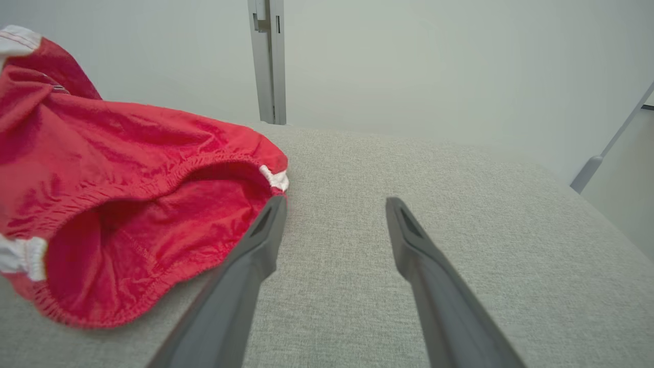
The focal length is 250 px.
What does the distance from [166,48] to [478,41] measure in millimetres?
758

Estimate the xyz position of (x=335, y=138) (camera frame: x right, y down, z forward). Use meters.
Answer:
(0.014, -0.068, 0.384)

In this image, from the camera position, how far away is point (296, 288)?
17.9 cm

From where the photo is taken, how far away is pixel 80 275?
0.148 metres

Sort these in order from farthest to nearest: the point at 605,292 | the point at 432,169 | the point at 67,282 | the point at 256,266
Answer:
the point at 432,169, the point at 605,292, the point at 67,282, the point at 256,266

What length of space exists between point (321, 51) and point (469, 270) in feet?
1.895

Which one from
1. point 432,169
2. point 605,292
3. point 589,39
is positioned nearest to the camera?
point 605,292

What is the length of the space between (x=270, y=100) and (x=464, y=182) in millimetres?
547

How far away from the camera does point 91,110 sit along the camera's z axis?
8.58 inches

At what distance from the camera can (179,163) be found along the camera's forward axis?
0.224 meters

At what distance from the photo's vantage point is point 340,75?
638mm

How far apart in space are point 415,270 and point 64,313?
0.599 feet

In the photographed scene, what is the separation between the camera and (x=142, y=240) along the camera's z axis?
18.5 centimetres

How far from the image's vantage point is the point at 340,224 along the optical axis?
9.02 inches

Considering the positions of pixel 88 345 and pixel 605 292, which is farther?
pixel 605 292

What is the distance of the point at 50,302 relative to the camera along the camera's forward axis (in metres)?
0.126

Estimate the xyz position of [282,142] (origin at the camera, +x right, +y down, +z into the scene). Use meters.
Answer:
(-0.062, -0.056, 0.352)

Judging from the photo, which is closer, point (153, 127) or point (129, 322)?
point (129, 322)

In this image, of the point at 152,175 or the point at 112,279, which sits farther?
the point at 152,175

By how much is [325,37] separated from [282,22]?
0.105m

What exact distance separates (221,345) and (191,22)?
73.3 cm

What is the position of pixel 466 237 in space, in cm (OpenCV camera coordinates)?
(12.9, 5.1, 23.1)

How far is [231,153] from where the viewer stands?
22.2 cm
